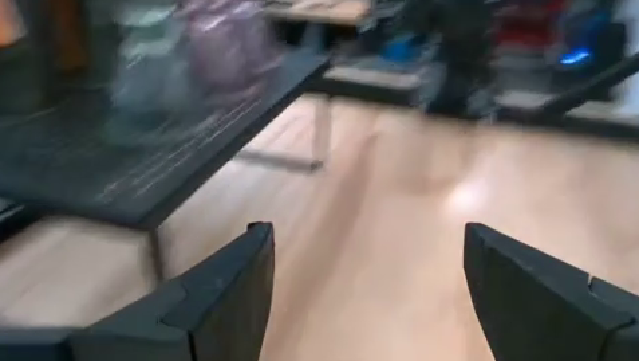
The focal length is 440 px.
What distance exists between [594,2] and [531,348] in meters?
4.215

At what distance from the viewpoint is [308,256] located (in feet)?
1.287

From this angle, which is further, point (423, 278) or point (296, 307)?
point (423, 278)

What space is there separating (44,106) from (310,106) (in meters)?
0.457

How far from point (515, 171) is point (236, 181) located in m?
0.351

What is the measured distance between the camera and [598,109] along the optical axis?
0.716 m

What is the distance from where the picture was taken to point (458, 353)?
12.11 inches

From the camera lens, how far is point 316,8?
2082 millimetres

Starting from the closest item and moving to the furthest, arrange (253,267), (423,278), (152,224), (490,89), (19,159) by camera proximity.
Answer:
1. (253,267)
2. (152,224)
3. (19,159)
4. (423,278)
5. (490,89)

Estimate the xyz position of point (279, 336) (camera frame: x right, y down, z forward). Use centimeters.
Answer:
(-2.9, 11.1, 31.4)

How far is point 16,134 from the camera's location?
0.839ft

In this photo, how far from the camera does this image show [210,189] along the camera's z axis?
1.573ft

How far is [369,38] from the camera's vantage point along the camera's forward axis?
7.324ft

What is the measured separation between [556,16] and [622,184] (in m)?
3.834

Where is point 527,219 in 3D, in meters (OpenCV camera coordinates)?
(0.222, 0.042, 0.457)

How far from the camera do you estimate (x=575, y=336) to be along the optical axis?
64 mm

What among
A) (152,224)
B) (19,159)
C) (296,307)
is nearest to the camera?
(152,224)

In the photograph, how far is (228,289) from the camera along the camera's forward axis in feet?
0.237

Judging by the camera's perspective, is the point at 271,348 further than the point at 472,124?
No

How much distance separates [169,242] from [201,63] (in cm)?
17.6

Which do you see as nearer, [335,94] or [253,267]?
[253,267]

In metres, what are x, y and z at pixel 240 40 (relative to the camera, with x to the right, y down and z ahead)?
(-0.069, -0.123, 0.381)

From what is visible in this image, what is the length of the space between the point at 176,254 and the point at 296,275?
0.109 m
